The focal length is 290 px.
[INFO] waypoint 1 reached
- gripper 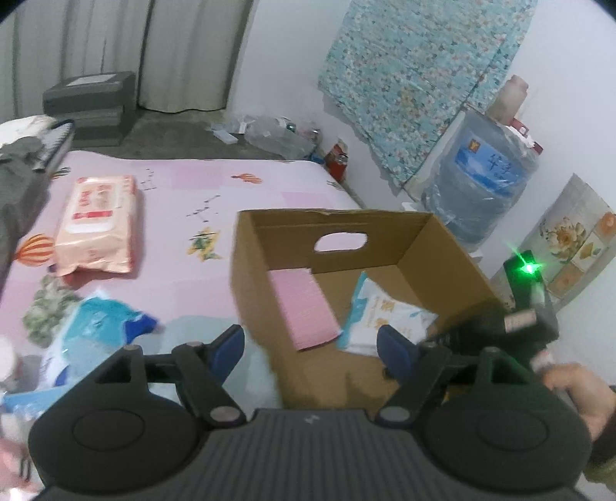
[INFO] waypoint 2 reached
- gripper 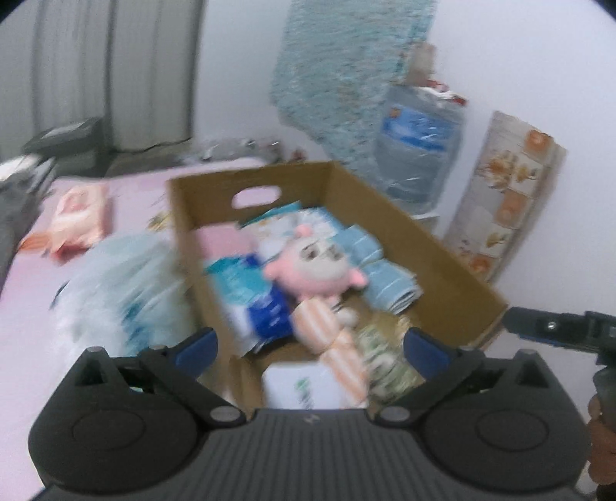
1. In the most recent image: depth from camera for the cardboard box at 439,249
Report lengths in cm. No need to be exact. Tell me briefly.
About 35 cm from the camera.
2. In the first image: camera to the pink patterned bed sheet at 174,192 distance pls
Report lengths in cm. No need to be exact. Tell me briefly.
The depth is 45 cm.
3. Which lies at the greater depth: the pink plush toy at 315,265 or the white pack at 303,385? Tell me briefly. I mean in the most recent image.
The pink plush toy is more distant.
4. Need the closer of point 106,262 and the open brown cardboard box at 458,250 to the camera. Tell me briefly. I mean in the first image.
Pretty sure it's point 106,262.
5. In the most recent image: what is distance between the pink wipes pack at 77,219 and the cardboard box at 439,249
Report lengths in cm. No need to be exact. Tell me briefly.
It's about 56 cm.
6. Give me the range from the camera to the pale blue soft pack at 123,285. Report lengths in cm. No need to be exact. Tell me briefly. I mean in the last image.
The camera is 22 cm from the pale blue soft pack at 123,285.
